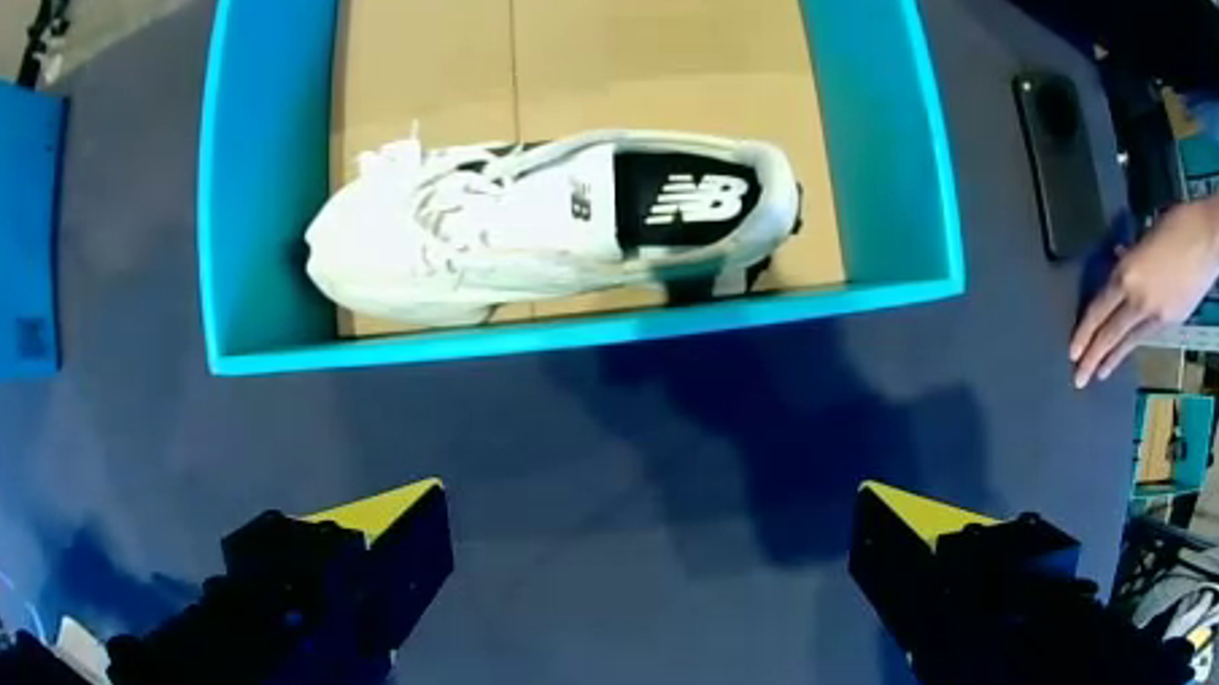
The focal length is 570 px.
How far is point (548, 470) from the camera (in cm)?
36.5
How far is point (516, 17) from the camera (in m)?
0.365
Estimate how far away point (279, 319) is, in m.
0.283
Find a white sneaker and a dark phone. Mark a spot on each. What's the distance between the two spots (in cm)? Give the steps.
White sneaker: pixel (443, 235), depth ≈ 27.5 cm
Dark phone: pixel (1055, 133), depth ≈ 38.0 cm
Gap across the image ≈ 46.0 cm
Depth gap = 38.0 − 27.5 = 10.5 cm
Straight-line distance = √(gap across the image² + depth gap²) = √(46.0² + 10.5²) = 47.2 cm
